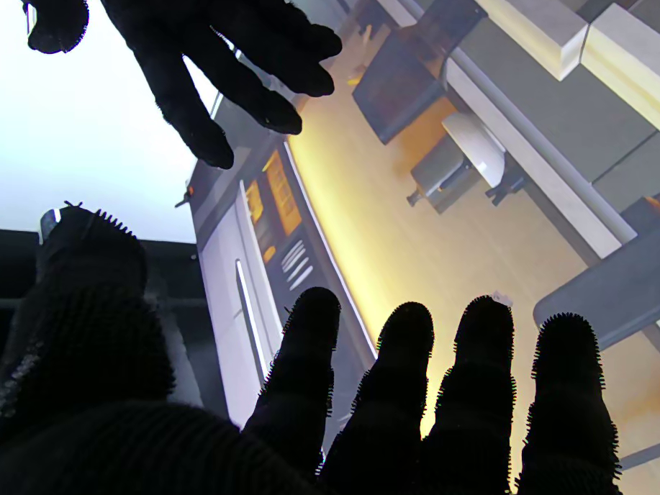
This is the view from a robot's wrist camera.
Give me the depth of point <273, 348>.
920 mm.
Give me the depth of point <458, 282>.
549 mm.
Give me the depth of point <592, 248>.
427 mm.
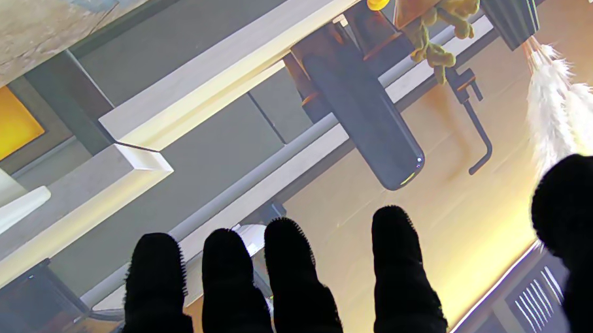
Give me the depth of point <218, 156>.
476 mm.
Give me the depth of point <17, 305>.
424 mm.
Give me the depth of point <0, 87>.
421 mm.
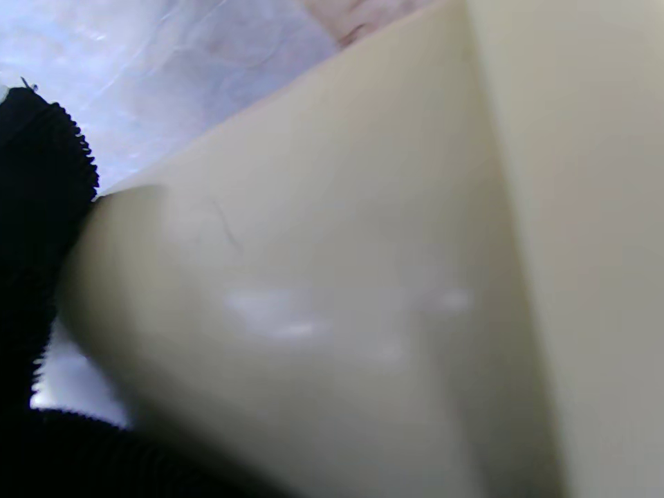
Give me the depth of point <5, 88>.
176 mm.
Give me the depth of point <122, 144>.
235 mm.
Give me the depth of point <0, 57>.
159 mm.
